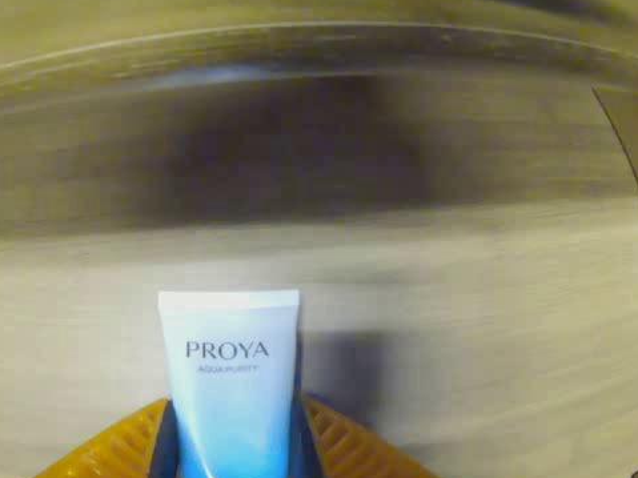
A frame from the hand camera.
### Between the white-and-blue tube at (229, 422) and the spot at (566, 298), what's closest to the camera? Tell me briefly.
I'd say the white-and-blue tube at (229, 422).

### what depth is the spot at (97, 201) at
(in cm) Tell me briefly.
Depth: 17.0 centimeters.

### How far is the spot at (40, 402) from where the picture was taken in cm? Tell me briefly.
I'd estimate 13.8 centimeters.

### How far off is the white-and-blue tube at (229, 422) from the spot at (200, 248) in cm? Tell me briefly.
Close to 8.0 centimeters.

